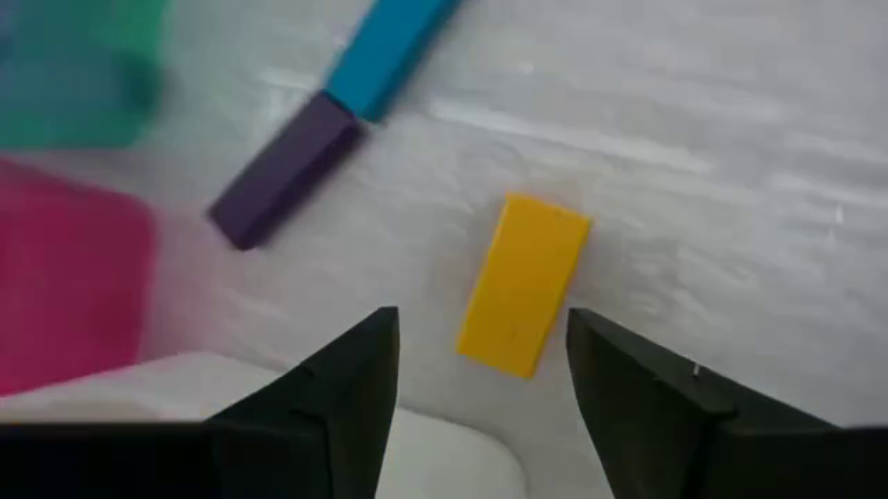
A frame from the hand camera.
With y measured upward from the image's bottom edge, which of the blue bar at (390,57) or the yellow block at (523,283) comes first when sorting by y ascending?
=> the yellow block
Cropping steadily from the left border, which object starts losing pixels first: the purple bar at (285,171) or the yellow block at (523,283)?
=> the purple bar
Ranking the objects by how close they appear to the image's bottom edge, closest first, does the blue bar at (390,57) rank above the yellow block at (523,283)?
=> no
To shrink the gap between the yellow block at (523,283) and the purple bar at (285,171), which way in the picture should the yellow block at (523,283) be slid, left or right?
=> left
